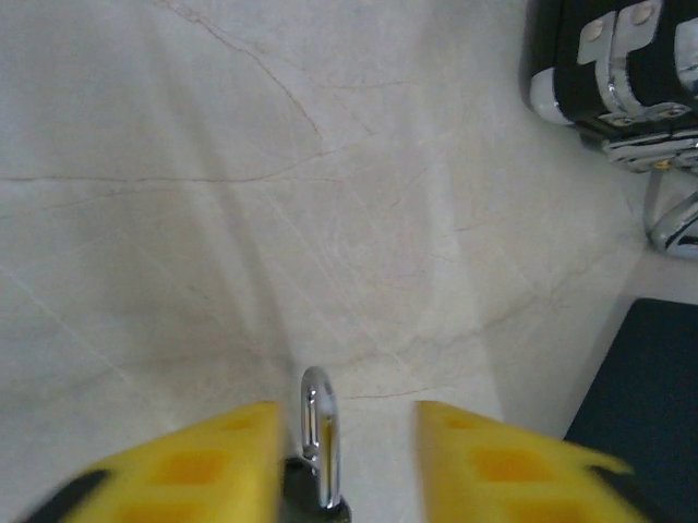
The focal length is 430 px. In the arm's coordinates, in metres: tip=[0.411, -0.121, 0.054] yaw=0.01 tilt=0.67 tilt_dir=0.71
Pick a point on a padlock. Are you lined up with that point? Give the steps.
Padlock: at (313, 500)
Where the gripper would land if lowered straight down: (299, 392)
Error right in the image ≈ -0.004 m
Error up in the image ≈ -0.020 m
Image right, in the arm's axes = (cos(yaw), sin(yaw)) = (cos(0.01), sin(0.01)) = (1.000, 0.010)
Image up, in the arm's axes = (-sin(yaw), cos(yaw)) = (-0.010, 1.000)
Move = error right × image right + error up × image up = -0.004 × (1.000, 0.010) + (-0.020) × (-0.010, 1.000) = (-0.004, -0.020) m
Goal = tip + move = (0.411, -0.121) + (-0.004, -0.020) = (0.407, -0.141) m
Distance to move = √((-0.004)² + (-0.020)²) = 0.02040 m
Lined up (within 0.02 m)? 0.02040 ≥ 0.02, so no
